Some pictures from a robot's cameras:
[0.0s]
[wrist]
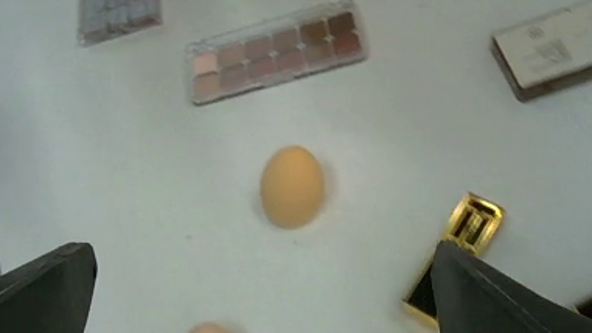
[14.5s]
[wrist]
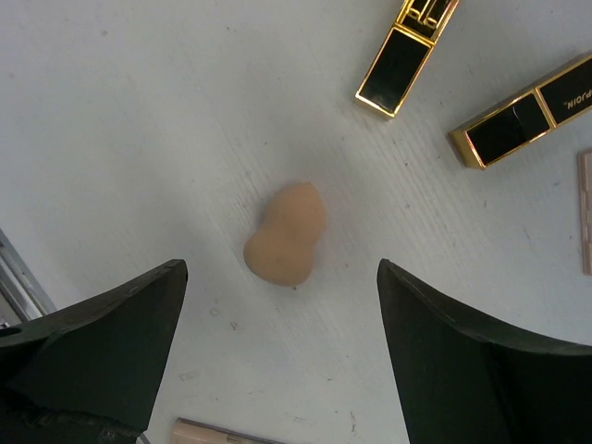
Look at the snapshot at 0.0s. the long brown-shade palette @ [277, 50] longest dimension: 5.3 inches
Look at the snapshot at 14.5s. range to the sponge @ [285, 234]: 7.3 inches
